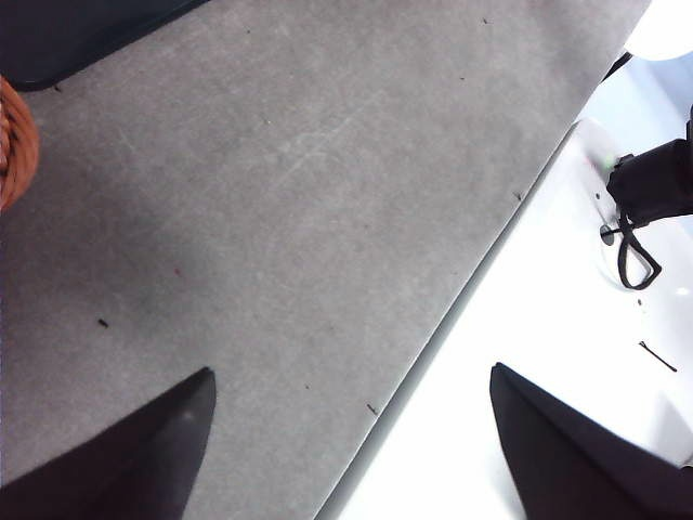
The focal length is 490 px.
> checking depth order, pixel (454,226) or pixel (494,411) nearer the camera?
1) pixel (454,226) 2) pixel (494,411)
2
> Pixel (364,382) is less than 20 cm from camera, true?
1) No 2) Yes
1
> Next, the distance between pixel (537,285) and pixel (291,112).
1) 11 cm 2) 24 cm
2
